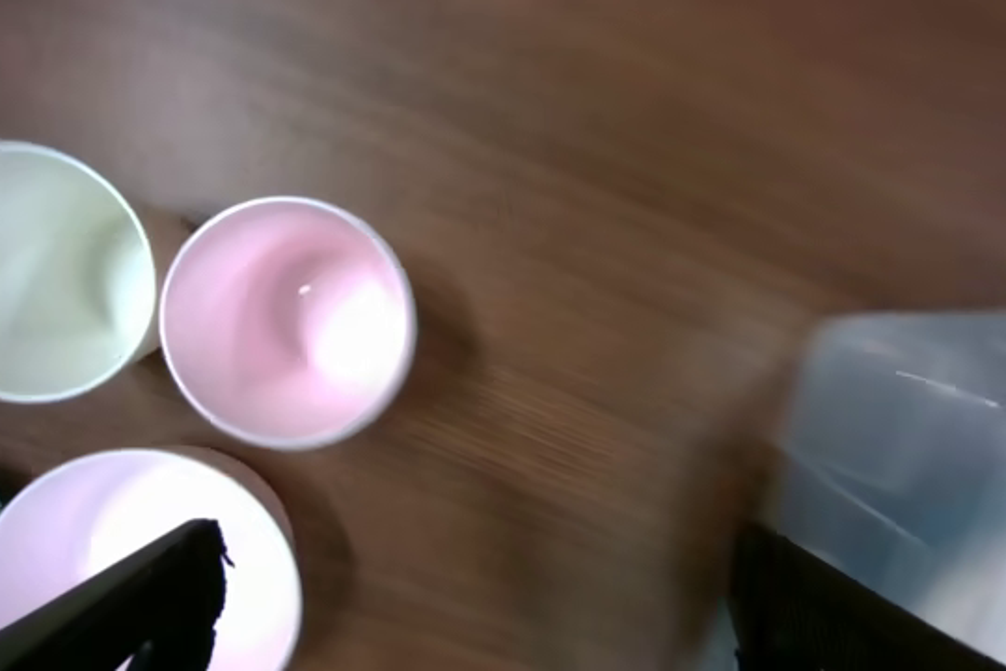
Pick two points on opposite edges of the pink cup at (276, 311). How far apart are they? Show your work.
Real span ≈ 7.6 cm
Edge pixels: (197, 232), (378, 413)
Apparent span = √((378 - 197)² + (413 - 232)²) = 256 px
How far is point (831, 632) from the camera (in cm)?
6.8
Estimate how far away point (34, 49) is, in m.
0.243
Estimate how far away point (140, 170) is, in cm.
25.2
